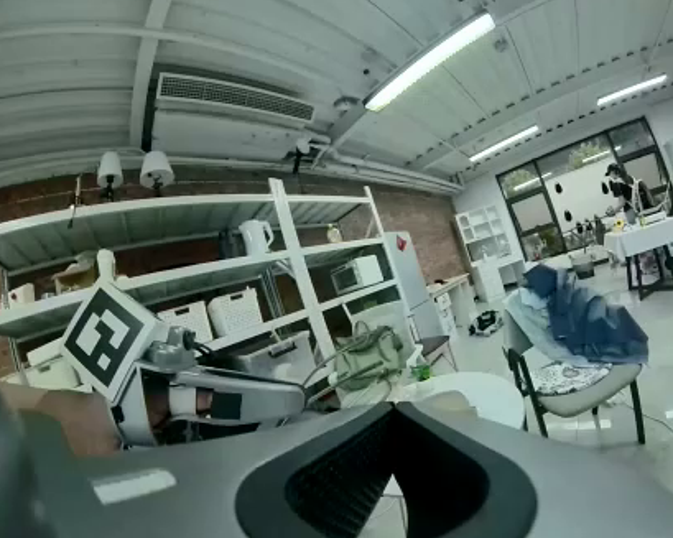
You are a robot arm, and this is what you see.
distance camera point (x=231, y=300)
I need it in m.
Around 1.428 m
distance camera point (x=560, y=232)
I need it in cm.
Around 352.1 cm
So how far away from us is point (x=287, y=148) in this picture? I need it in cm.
Around 240.0 cm
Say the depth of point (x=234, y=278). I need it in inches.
Around 79.2 in
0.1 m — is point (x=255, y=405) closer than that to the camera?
No
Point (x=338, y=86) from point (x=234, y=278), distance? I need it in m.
Around 1.826 m
